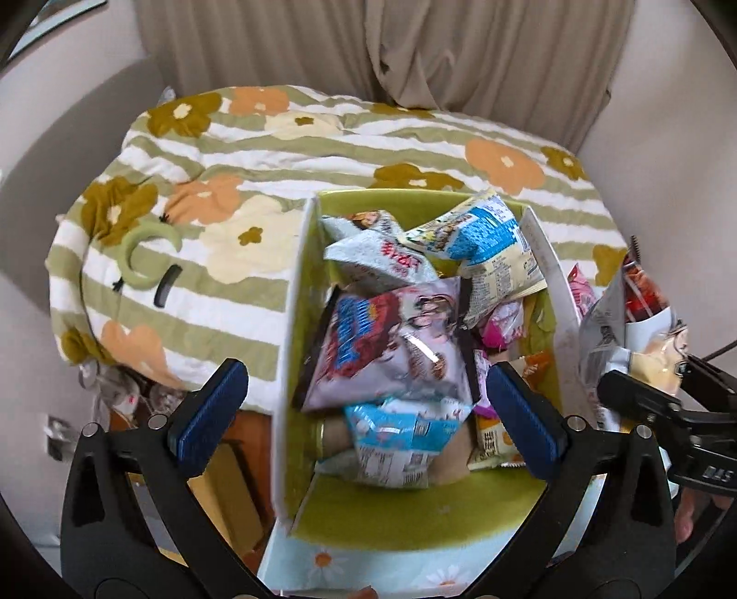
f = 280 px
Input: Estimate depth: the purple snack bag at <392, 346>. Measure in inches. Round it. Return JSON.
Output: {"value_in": 7}
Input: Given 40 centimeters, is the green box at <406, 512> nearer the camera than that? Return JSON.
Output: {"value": true}
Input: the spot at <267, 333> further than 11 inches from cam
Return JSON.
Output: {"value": true}
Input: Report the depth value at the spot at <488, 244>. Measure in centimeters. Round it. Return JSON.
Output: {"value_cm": 22}
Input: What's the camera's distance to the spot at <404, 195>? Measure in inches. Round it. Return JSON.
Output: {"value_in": 11}
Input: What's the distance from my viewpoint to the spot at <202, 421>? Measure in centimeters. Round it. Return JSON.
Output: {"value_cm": 7}
